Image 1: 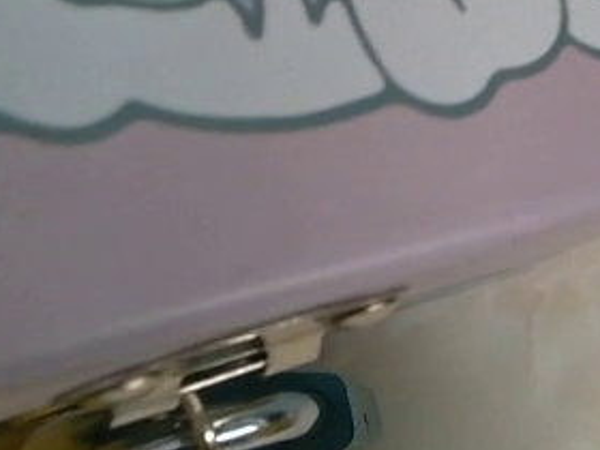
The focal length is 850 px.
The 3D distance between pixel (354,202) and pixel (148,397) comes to 26 millimeters.
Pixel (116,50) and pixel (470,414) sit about 100 millimeters from each other.
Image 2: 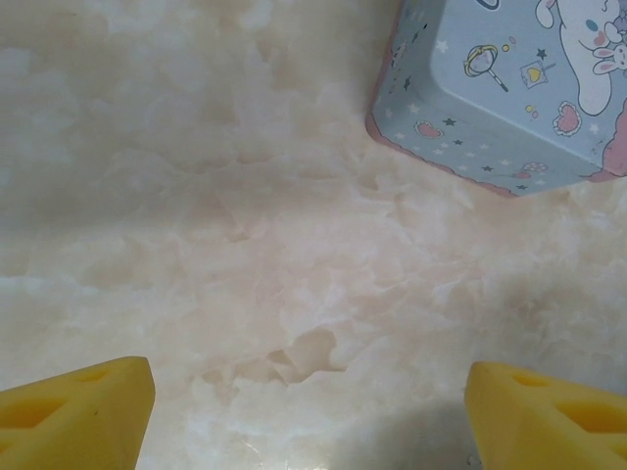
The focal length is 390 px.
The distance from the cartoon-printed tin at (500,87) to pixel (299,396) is 188 millimeters.
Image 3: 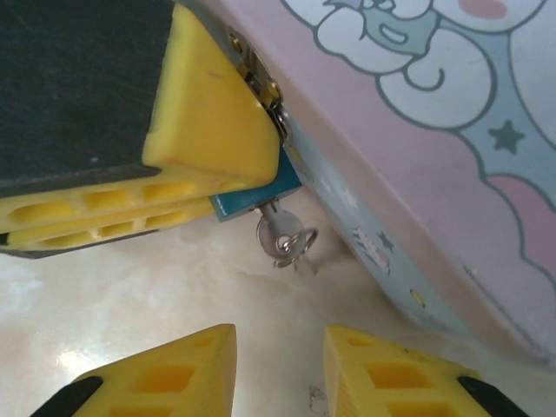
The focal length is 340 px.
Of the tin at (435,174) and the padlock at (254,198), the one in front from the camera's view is the tin.
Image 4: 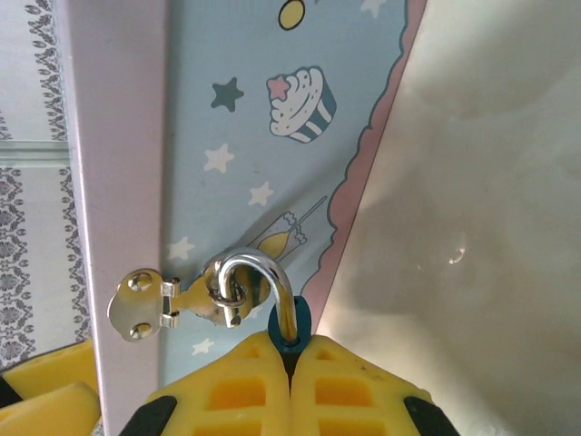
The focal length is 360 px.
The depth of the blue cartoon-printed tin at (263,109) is 77 millimeters.
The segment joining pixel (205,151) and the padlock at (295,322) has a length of 45 millimeters.
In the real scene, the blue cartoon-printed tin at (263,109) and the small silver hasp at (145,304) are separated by 56 millimeters, point to point.
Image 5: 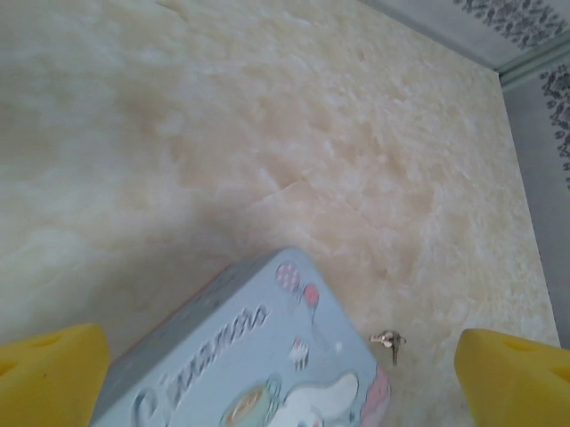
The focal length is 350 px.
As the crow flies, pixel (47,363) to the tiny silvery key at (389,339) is 325 millimeters.
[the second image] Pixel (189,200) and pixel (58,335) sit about 93 millimeters from each other.
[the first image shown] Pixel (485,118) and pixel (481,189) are 5 millimeters apart.
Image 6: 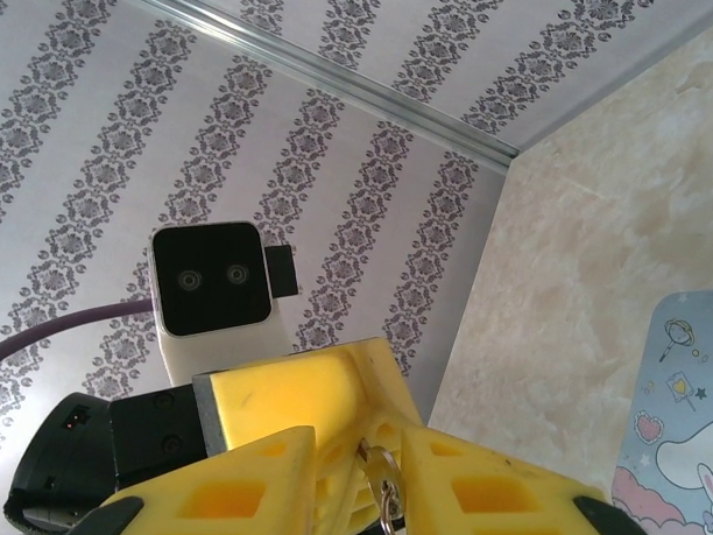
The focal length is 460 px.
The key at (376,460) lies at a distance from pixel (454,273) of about 736 millimeters.
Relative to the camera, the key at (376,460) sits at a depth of 96 millimeters.
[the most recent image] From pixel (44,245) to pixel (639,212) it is 781 millimeters.
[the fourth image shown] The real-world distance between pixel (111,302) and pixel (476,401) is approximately 89 millimeters.
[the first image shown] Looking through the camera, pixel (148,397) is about 66 millimeters away.
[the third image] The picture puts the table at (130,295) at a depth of 139 millimeters.
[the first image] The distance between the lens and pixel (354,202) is 49 millimeters.
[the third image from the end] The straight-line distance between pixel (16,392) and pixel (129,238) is 169 millimeters.
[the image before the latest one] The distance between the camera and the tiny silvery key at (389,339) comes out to 343 millimeters.
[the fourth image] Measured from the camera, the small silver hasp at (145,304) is 89 millimeters away.
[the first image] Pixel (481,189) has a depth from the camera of 54 millimeters.
